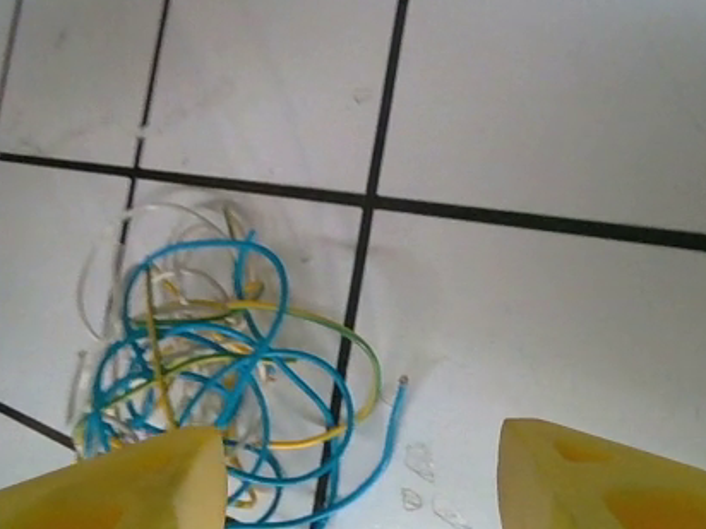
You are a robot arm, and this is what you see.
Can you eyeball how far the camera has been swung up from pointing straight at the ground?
approximately 32°
